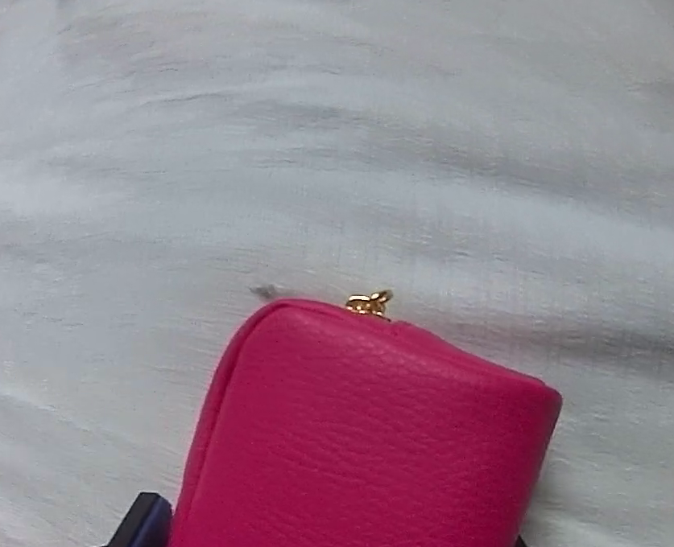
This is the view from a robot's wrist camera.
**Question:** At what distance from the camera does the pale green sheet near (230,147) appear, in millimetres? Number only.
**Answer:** 149

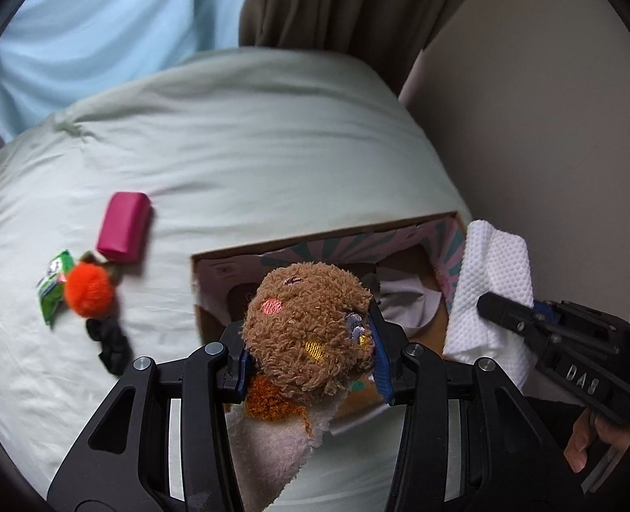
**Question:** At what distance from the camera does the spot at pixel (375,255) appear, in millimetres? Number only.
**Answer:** 319

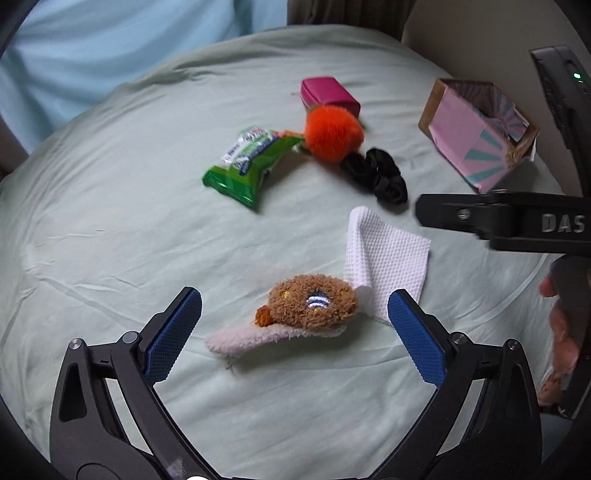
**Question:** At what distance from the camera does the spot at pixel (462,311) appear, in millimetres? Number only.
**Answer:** 187

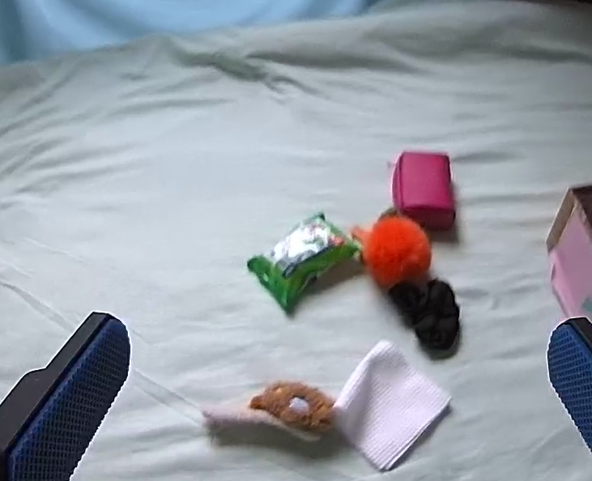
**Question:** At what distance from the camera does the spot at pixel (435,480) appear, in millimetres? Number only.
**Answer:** 413

